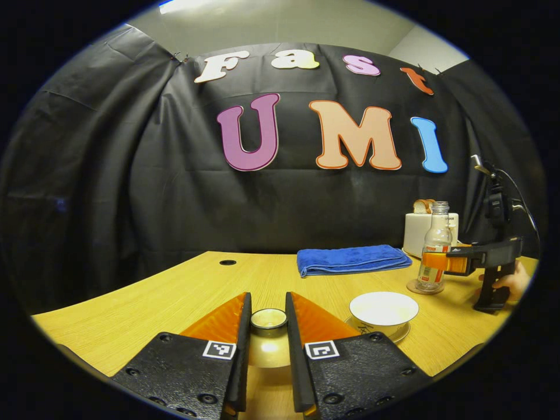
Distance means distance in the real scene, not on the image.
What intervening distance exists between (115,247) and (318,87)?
3.393 ft

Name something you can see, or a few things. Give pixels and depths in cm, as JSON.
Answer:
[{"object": "wooden table", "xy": [140, 303], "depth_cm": 22.1}, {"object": "open white teacup", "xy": [384, 310], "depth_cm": 15.1}, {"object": "small round teacup lid", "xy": [269, 319], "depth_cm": 10.4}]

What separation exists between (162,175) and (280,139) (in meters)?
0.466

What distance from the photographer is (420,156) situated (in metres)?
0.578

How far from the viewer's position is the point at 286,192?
677mm

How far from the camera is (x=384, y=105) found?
0.596 metres

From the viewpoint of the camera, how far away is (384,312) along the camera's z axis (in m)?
0.146

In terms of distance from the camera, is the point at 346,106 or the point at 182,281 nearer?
the point at 182,281

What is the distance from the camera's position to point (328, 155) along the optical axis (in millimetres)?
638

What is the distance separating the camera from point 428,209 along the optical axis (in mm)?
458

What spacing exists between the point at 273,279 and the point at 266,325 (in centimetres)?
35.0

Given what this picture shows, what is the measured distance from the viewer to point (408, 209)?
0.607 metres

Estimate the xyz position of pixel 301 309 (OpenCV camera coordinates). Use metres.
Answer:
(0.016, 0.079, 0.114)

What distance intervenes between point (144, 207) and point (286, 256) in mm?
538

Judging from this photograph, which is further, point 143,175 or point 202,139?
point 202,139

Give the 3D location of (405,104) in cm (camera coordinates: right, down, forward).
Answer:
(58.4, -54.8, 57.5)

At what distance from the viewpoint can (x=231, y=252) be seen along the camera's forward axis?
710 millimetres

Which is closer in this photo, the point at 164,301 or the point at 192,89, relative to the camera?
the point at 164,301
